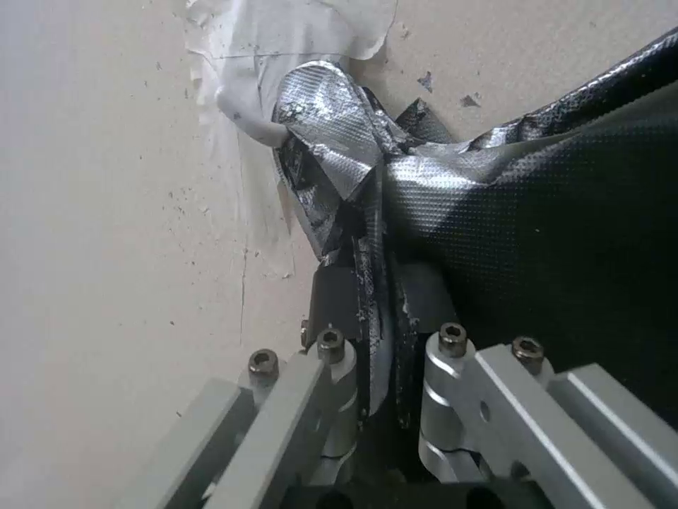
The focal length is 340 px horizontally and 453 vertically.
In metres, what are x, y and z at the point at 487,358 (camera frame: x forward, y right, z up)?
(0.075, 0.033, -0.018)

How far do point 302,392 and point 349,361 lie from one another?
0.059ft

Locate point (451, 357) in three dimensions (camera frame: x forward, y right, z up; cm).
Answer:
(8.7, 2.9, -2.0)

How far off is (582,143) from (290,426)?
0.293ft

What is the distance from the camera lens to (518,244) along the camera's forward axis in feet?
0.329

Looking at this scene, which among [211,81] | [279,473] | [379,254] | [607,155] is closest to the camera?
[279,473]

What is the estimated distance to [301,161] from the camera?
122 millimetres

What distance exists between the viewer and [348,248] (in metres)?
0.126

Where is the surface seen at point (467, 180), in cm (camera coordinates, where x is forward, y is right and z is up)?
(10.1, 3.8, 1.6)

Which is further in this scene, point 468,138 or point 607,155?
point 468,138

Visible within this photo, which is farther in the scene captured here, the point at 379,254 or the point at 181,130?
the point at 181,130

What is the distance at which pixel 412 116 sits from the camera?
13.2 cm

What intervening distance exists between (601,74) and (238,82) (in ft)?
0.447

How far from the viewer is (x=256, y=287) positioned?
20.1 centimetres

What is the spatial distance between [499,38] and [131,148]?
0.208 meters

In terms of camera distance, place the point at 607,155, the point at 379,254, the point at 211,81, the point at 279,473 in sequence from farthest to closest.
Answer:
the point at 211,81, the point at 379,254, the point at 607,155, the point at 279,473

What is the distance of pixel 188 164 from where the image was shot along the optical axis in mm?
196

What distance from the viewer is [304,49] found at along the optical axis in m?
0.137

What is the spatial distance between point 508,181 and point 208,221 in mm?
165

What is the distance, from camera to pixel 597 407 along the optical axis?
67 mm

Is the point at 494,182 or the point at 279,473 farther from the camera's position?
the point at 494,182

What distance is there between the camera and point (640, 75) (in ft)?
0.314
